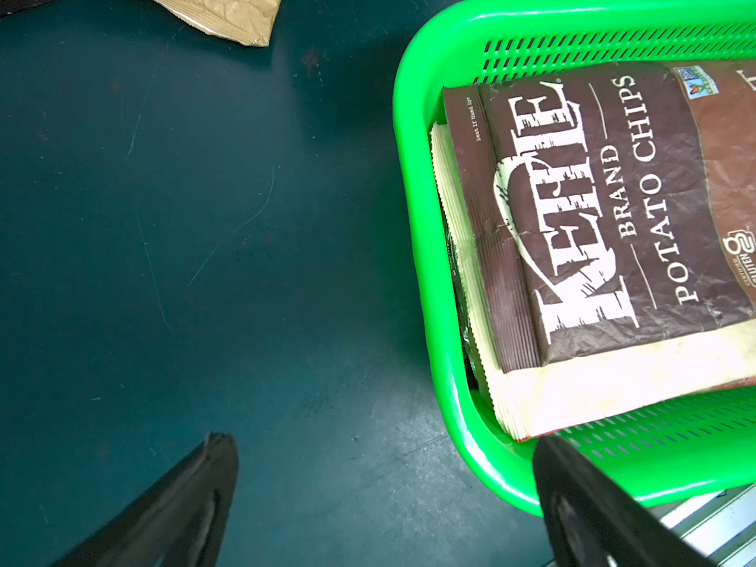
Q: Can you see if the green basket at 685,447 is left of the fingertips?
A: No.
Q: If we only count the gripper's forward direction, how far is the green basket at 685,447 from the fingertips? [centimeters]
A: 4.7 cm.
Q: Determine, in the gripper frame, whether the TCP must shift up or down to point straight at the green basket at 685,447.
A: Down.
